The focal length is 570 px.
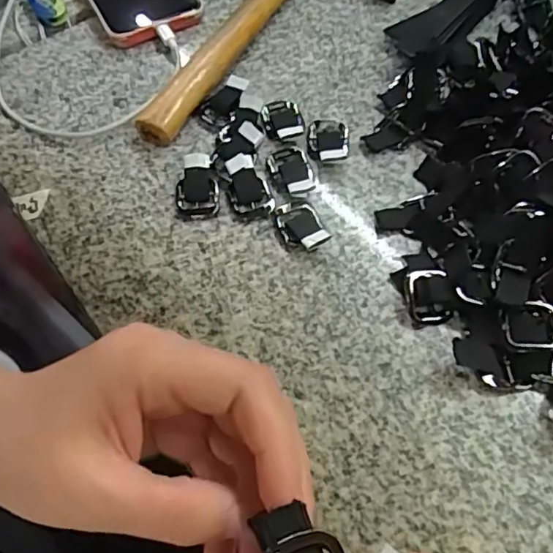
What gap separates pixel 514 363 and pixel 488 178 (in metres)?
0.104

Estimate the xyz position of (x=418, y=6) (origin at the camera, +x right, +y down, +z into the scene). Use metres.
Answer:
(0.106, -0.200, 0.441)

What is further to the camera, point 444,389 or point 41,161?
point 41,161

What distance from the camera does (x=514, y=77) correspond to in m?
0.372

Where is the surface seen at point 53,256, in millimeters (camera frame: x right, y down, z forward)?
(-130, -12, 332)

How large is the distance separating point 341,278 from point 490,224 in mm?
83

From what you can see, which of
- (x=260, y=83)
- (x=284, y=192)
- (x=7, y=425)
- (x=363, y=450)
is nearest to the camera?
(x=7, y=425)

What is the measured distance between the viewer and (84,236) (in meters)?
0.337

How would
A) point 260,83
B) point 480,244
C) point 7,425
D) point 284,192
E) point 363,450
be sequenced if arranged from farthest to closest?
1. point 260,83
2. point 284,192
3. point 480,244
4. point 363,450
5. point 7,425

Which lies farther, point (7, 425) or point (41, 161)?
point (41, 161)

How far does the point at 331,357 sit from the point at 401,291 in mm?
55

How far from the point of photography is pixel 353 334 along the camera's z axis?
0.303m

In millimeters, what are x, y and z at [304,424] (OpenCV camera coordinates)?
(14, 73, 279)

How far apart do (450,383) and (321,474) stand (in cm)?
8.0

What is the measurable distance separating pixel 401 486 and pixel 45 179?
10.85 inches

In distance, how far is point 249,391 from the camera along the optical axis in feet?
0.571

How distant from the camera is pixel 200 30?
1.418ft

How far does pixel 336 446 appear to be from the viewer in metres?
0.273

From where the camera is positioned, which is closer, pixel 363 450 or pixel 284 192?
pixel 363 450

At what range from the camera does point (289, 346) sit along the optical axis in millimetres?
300

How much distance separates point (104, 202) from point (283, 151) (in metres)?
0.116

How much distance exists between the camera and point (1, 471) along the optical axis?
0.613 feet

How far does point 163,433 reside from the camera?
206 mm
